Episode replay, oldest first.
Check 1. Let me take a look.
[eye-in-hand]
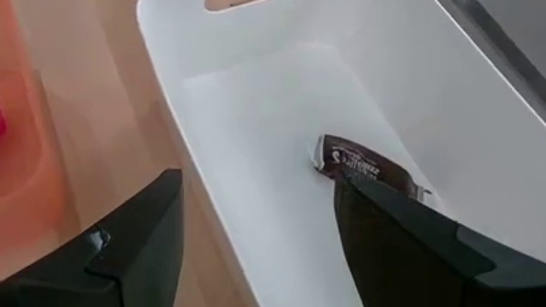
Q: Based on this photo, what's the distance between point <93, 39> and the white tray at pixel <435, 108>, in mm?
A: 206
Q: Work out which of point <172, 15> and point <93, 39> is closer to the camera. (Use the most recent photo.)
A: point <172, 15>
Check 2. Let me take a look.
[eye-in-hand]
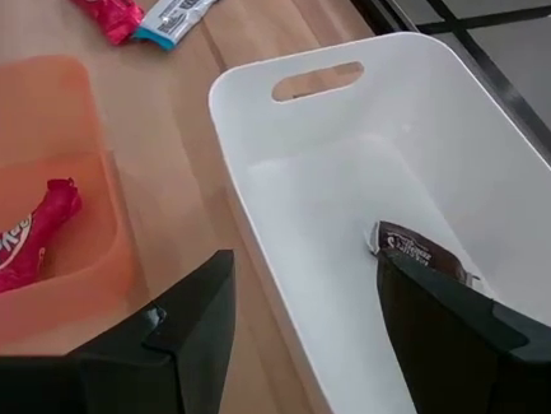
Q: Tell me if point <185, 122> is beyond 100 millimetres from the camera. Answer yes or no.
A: Yes
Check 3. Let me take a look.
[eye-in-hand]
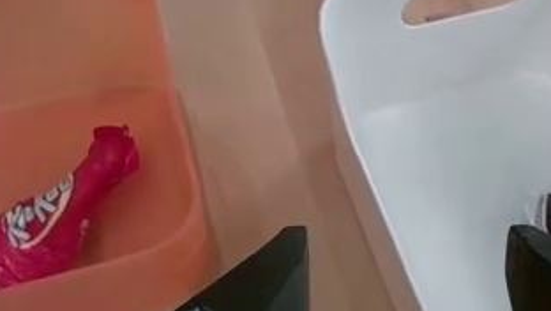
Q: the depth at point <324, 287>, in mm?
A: 228
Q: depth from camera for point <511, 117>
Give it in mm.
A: 259
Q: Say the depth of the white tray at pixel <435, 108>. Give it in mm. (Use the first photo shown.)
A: 237
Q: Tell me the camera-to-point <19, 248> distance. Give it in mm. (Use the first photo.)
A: 205
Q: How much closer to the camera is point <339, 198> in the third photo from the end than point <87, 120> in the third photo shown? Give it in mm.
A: 162
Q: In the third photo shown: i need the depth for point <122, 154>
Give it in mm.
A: 246
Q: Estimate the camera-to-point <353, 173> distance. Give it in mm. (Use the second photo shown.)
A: 271
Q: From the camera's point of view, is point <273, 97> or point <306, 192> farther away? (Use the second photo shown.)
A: point <273, 97>
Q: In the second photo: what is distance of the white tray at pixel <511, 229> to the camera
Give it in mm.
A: 216
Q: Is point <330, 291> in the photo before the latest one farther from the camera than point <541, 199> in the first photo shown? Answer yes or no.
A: Yes
